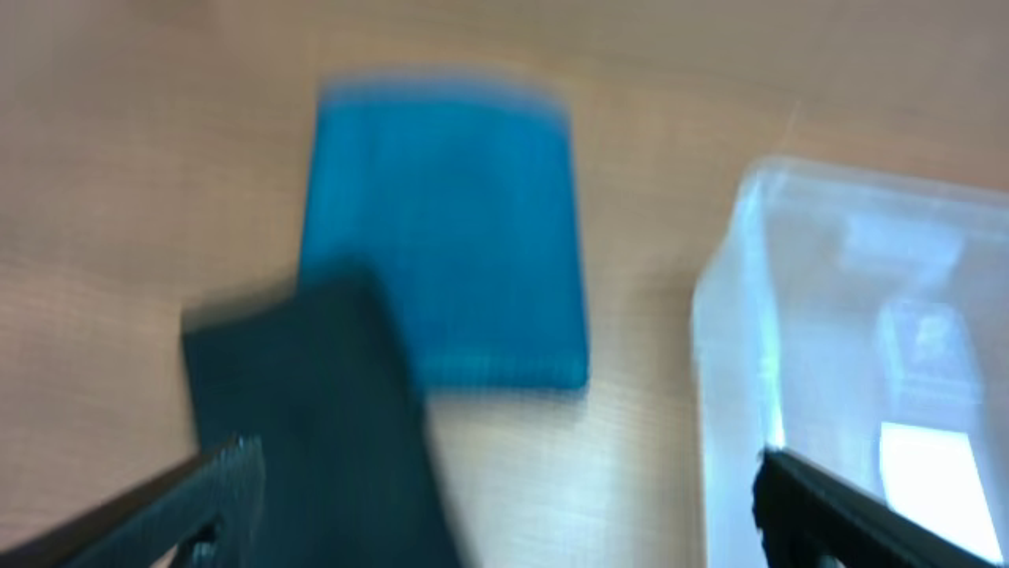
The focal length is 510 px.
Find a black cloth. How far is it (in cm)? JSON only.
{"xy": [300, 373], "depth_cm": 32.2}
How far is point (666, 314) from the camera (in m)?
0.448
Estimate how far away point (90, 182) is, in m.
0.465
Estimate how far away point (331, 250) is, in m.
0.394
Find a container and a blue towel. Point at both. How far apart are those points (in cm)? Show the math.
Container: at (853, 291), depth ≈ 42.4 cm
Blue towel: at (443, 180), depth ≈ 42.7 cm
Gap across the image ≈ 35.5 cm
Depth gap = 42.7 − 42.4 = 0.3 cm
Straight-line distance = √(gap across the image² + depth gap²) = √(35.5² + 0.3²) = 35.5 cm
